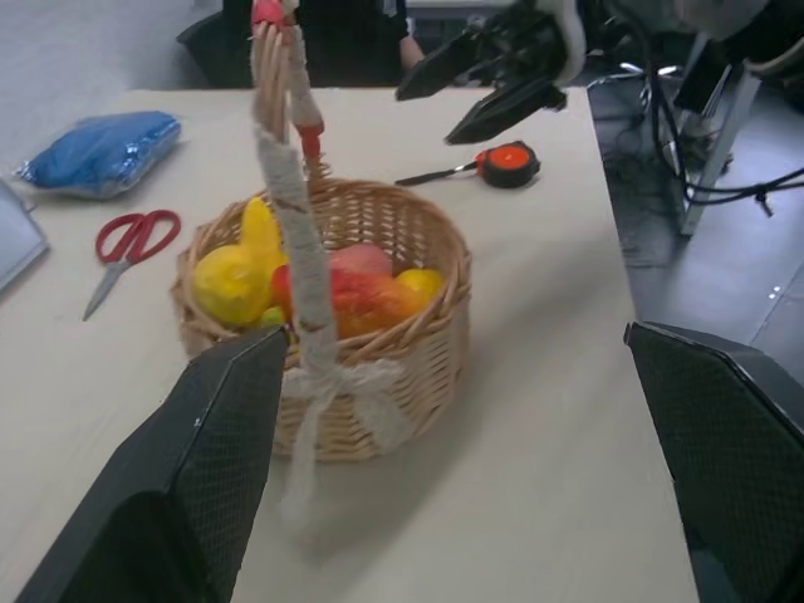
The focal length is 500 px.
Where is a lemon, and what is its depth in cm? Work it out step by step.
Position in the image: (230, 279)
Opposite edges: (199, 260), (265, 308)
Apparent size = sqrt((265 - 199)**2 + (308 - 260)**2) = 82 px
Actual size ~ 5.4 cm
Depth = focal length * actual size / apparent size = 500 * 5.4 / 82 = 32.9 cm
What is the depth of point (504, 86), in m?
0.317
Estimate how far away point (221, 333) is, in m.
0.281
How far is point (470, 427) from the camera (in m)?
0.323
